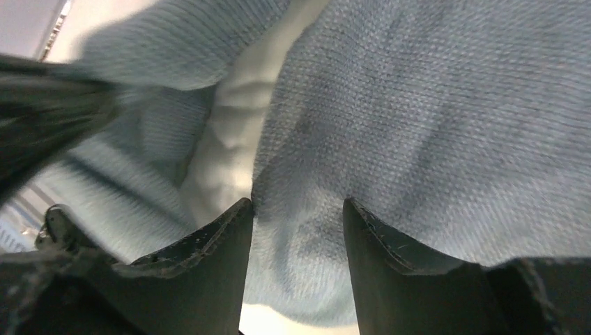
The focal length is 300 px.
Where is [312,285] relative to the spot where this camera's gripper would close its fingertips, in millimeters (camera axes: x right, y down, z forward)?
(8, 42, 5)

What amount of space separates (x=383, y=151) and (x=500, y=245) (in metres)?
0.066

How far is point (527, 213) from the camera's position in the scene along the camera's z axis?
0.416 ft

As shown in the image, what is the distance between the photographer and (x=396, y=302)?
0.212 feet

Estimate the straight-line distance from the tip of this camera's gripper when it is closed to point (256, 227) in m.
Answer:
0.023

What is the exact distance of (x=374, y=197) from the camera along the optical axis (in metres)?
0.140

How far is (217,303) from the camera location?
0.084 m

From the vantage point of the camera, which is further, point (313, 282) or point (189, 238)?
point (313, 282)

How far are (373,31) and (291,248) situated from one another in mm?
110

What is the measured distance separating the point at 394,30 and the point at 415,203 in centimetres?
7.9

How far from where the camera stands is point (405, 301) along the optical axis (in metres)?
0.058

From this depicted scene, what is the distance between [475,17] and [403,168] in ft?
0.238

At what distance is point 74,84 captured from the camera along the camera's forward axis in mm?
94

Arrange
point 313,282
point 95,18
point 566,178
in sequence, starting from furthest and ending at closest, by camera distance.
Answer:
1. point 95,18
2. point 313,282
3. point 566,178

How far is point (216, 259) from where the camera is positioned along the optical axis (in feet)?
0.272

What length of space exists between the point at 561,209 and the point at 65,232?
531 millimetres

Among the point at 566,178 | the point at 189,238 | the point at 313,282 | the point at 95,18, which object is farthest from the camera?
the point at 95,18

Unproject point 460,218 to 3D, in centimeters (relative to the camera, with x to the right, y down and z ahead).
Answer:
(7.2, 2.2, 13.3)

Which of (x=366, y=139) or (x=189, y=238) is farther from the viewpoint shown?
(x=366, y=139)

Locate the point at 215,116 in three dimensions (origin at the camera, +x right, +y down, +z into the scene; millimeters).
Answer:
(-49, -30, 177)

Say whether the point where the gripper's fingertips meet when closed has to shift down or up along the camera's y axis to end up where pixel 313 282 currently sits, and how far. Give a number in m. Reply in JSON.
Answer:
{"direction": "down", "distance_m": 0.041}

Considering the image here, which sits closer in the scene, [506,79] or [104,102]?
[104,102]

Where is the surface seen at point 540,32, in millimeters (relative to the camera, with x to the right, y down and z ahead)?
(101, -57, 124)

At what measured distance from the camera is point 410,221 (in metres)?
0.139

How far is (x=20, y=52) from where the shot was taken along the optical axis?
1.444ft

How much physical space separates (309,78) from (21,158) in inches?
4.15

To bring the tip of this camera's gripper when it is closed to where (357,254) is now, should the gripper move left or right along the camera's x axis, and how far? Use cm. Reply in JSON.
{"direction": "right", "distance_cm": 2.2}
